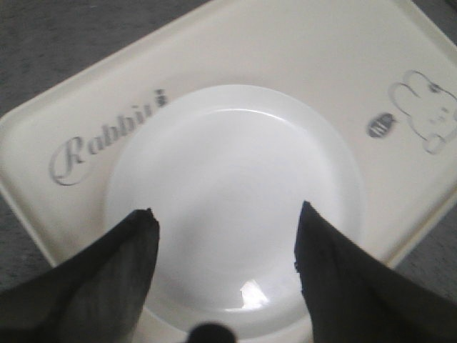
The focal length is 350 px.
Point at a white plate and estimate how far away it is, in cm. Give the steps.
Position in the image: (226, 163)
Endpoints: (157, 316), (301, 103)
Size in the image = √((301 − 157)² + (316 − 103)²) = 257 px
True size ≈ 18.6 cm
Depth = focal length × true size / size in the image = 350 × 18.6 / 257 = 25.3 cm
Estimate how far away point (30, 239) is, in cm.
23.7
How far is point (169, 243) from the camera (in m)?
0.246
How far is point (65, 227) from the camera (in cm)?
24.0
